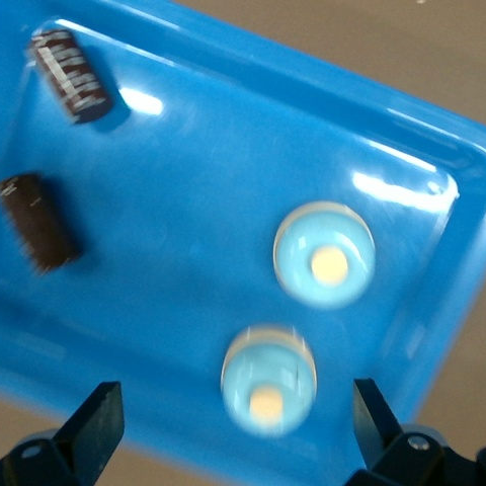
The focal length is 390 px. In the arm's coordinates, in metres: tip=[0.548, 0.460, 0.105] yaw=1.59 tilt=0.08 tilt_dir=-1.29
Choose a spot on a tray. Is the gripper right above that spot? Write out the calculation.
Tray: pixel (231, 131)
Spot straight below the gripper: (258, 309)
Offset right in the image ≈ -0.016 m
Offset up in the image ≈ 0.119 m
Image right, in the arm's axes = (cos(yaw), sin(yaw)) = (cos(1.59), sin(1.59)) = (-0.019, 1.000)
Image up, in the arm's axes = (-sin(yaw), cos(yaw)) = (-1.000, -0.019)
Move = offset right × image right + offset up × image up = -0.016 × (-0.019, 1.000) + 0.119 × (-1.000, -0.019) = (-0.119, -0.018) m
Goal = tip + move = (0.548, 0.460) + (-0.119, -0.018) = (0.429, 0.442) m
Distance to move = √((-0.119)² + (-0.018)²) = 0.120 m
Lined up (within 0.02 m)? 0.120 ≥ 0.02, so no
